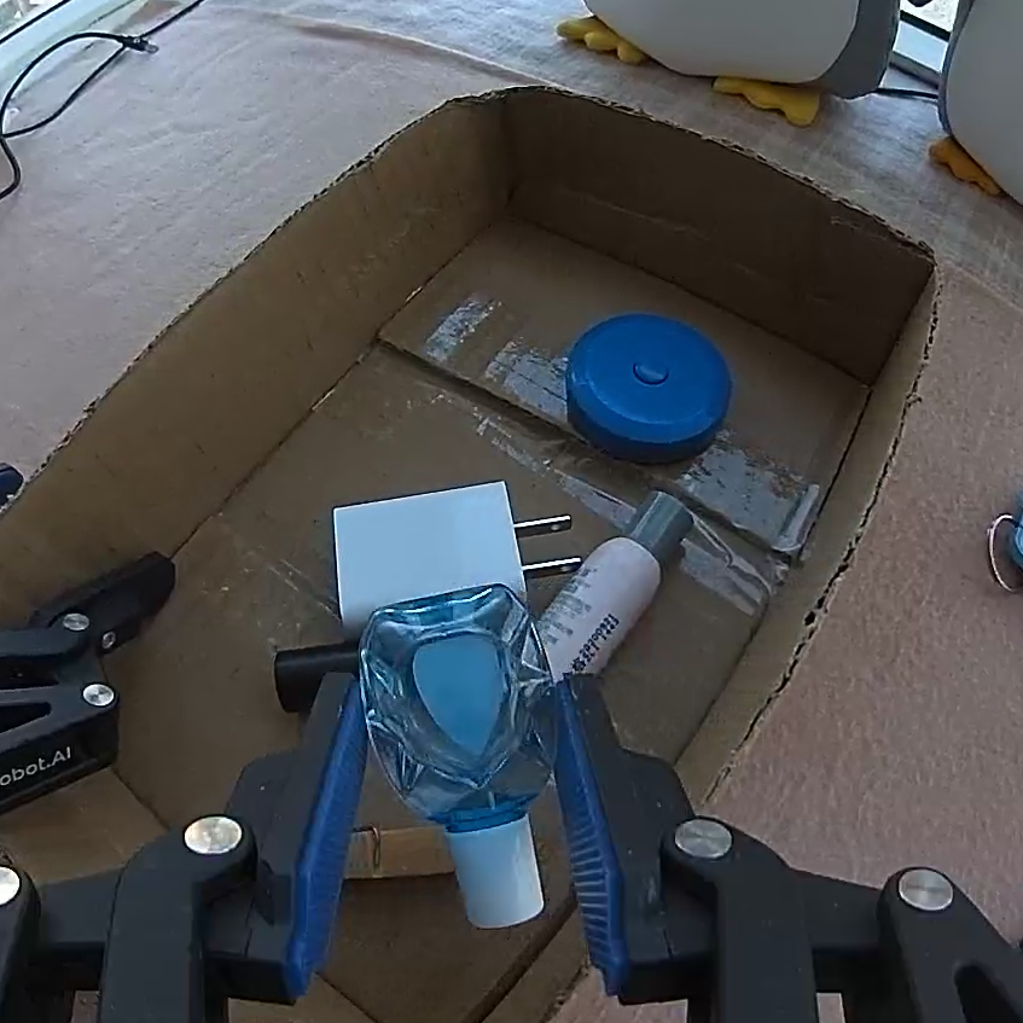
### In a camera frame with z pointing forward, is the z-offset from the white charger at (424, 553) to the blue bottle at (460, 704) positive or negative?
Negative

### If the white charger at (424, 553) and the blue bottle at (460, 704) were towed in a line straight toward the camera, would the white charger at (424, 553) be in front?
No

